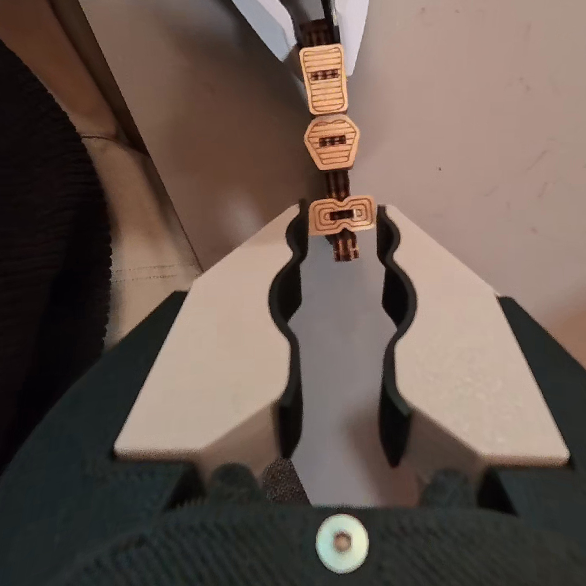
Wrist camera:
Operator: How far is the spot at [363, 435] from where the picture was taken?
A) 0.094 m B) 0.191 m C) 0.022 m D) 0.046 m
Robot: B
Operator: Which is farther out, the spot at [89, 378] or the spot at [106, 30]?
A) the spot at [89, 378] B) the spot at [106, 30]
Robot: B
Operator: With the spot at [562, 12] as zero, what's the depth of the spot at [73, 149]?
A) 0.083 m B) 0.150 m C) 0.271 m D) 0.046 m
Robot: A
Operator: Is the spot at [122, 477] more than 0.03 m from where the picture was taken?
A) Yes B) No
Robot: A
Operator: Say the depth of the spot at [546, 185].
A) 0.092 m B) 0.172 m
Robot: B
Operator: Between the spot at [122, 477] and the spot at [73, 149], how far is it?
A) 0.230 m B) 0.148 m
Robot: A
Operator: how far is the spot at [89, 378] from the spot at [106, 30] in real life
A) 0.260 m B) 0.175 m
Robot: B
